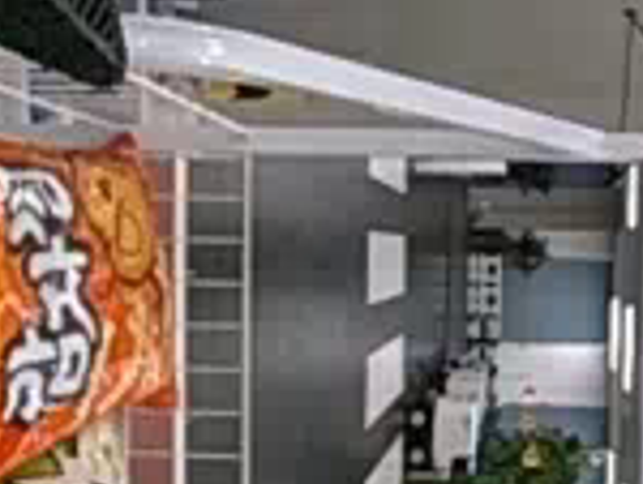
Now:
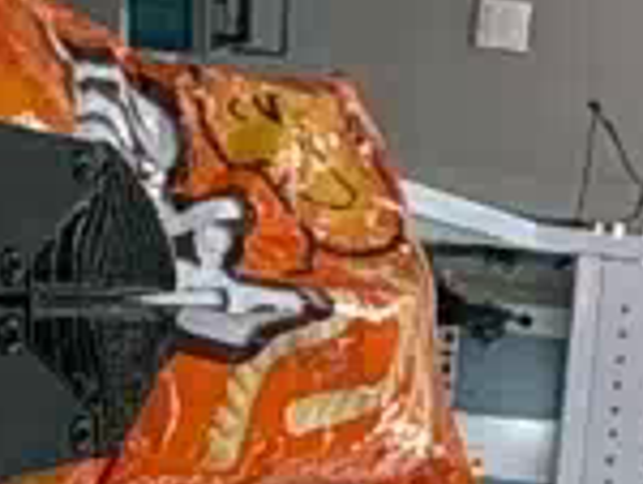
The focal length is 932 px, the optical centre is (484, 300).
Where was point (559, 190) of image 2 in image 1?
[601, 105]
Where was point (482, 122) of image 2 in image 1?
[513, 42]
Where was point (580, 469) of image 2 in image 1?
out of view
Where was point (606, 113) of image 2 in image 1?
out of view
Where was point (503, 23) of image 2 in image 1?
out of view
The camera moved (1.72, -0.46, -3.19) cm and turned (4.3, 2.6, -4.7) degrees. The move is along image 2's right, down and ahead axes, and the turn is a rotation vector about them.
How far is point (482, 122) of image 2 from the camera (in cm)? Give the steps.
Match in image 1: (513, 42)
Lens distortion: small
Without the rotation = (513, 42) rotated by (-4.3, -2.6, 4.7) degrees = (488, 117)
Shift in x = 488 − 482 = 6 px, too small to triangulate
Depth ≈ 222.0 cm
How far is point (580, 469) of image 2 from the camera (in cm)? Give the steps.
Match in image 1: out of view, so can't triangulate
Depth ≈ 59.1 cm
